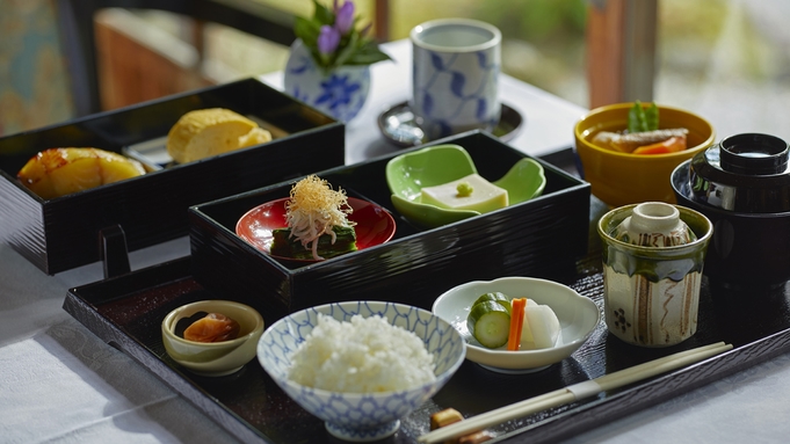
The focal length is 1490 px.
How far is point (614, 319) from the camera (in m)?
0.850
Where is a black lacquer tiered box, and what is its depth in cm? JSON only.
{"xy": [408, 250], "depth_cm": 85.6}
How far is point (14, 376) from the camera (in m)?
0.842
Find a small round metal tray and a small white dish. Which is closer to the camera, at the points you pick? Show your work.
Small round metal tray: pixel (414, 135), depth ≈ 114.8 cm
Small white dish: pixel (537, 291), depth ≈ 86.6 cm
Depths: 86.6 < 114.8
Answer: small white dish
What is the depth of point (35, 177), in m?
0.953
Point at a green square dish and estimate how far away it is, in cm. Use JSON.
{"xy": [447, 172], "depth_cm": 99.8}
